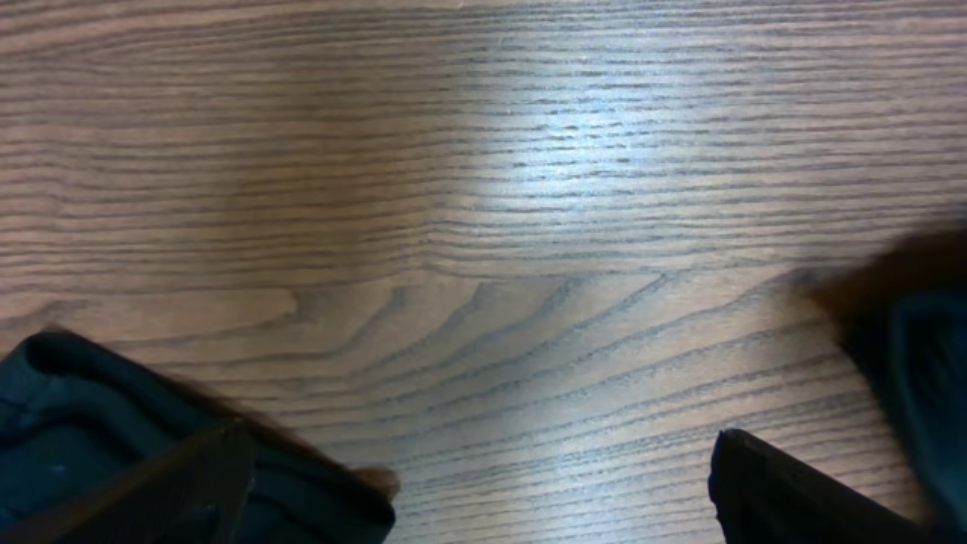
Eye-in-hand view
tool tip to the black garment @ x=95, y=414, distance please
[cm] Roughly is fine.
16 centimeters
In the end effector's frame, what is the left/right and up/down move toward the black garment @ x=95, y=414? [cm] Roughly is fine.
14 centimeters left, 5 centimeters down
